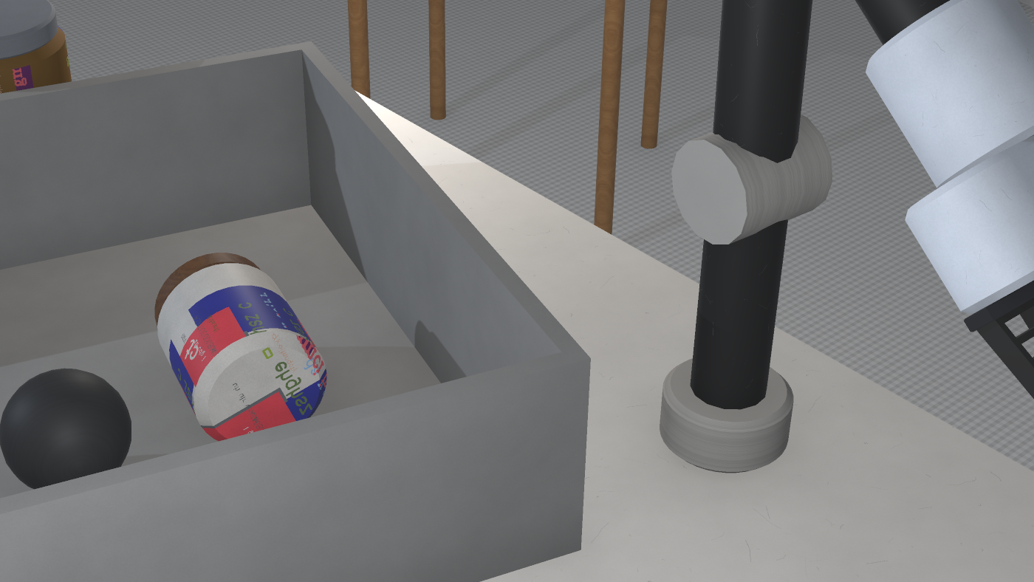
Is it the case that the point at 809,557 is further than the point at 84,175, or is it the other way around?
the point at 84,175

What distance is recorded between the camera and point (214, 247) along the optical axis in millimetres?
1049

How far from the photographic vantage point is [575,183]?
102.36 inches

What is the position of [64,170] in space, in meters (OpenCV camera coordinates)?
(-0.288, -0.077, 1.006)

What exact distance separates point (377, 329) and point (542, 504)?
0.229 meters

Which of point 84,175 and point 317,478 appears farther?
point 84,175

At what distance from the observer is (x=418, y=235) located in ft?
2.961

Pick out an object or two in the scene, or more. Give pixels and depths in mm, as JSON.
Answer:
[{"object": "ball", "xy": [64, 428], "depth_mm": 794}]

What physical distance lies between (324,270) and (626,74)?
1.999 meters

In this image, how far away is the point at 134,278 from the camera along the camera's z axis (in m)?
1.015

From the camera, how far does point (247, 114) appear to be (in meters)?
1.042

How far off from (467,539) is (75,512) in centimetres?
19.6

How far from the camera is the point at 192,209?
3.478 feet

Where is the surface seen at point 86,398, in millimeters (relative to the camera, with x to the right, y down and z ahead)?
(-219, 55, 804)

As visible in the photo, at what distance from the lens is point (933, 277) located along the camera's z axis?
2372 millimetres

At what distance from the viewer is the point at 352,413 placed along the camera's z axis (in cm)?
70.5

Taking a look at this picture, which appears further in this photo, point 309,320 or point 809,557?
point 309,320

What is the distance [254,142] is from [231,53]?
202.1 cm
